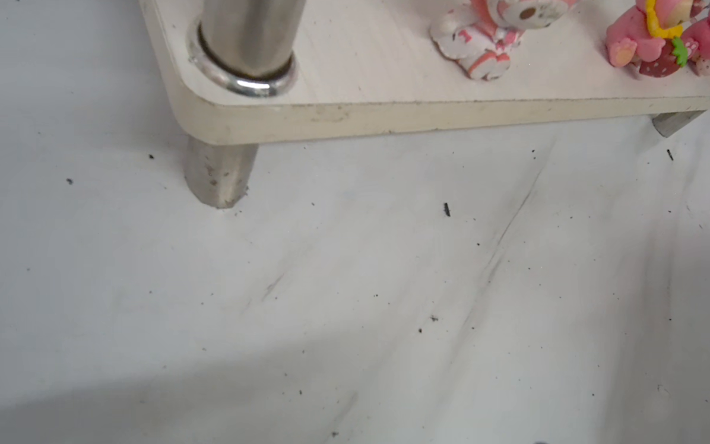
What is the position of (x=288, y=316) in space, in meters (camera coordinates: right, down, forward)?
(-0.026, 0.035, 0.159)

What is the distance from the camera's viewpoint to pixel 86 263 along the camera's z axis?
140 millimetres

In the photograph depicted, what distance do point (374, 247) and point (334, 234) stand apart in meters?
0.021

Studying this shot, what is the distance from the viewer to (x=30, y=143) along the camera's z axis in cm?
15.1

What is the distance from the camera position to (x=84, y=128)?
16.1 cm

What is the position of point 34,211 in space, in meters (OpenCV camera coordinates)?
(-0.108, -0.003, 0.141)

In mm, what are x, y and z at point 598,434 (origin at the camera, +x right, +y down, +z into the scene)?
(124, 101, 193)

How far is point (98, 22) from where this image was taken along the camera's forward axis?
0.187 metres

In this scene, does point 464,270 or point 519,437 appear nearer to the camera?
point 519,437

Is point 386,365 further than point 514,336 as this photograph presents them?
No

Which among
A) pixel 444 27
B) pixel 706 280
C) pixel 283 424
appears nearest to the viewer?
pixel 283 424

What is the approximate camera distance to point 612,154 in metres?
0.341

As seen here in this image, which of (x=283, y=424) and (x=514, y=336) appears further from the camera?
(x=514, y=336)

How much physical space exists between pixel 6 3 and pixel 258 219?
5.10 inches

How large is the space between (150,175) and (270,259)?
2.20 inches

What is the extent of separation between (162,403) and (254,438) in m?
0.032

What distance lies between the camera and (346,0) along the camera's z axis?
0.517 ft

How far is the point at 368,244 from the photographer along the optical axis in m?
0.191

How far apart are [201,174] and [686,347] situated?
31.7 cm

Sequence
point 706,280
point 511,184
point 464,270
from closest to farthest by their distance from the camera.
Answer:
1. point 464,270
2. point 511,184
3. point 706,280

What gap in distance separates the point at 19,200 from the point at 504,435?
0.677ft

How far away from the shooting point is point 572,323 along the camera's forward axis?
0.224 m

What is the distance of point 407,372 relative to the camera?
0.168m
